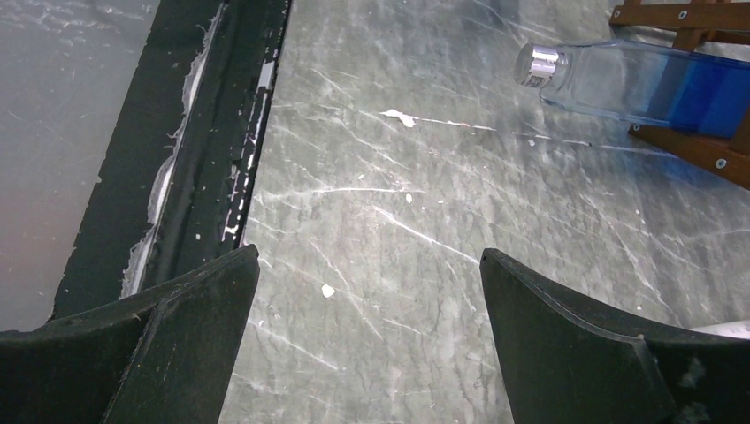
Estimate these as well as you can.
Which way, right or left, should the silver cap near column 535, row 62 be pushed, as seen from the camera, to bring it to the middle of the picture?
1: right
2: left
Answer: 2
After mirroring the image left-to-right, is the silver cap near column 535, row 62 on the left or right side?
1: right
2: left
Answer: 2
